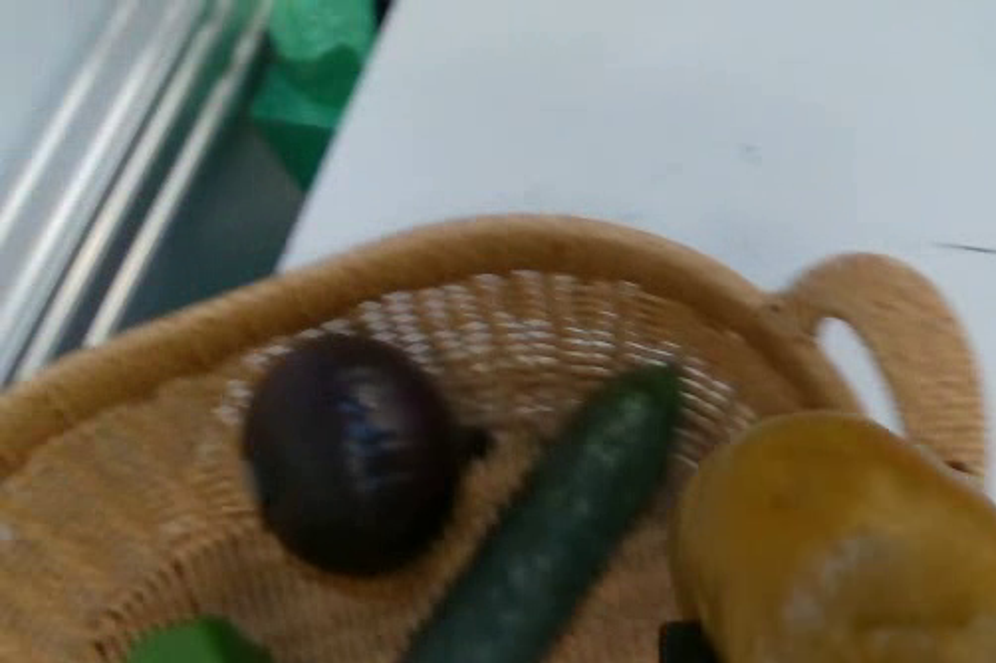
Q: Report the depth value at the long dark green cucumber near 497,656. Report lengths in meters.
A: 0.365
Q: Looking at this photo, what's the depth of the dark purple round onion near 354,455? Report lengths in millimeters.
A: 377
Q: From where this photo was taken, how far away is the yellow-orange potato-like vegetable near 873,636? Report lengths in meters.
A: 0.159
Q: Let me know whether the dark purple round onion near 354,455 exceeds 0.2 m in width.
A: no
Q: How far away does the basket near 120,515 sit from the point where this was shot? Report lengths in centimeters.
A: 43.2
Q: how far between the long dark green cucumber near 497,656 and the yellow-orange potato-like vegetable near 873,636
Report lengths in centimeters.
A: 22.2
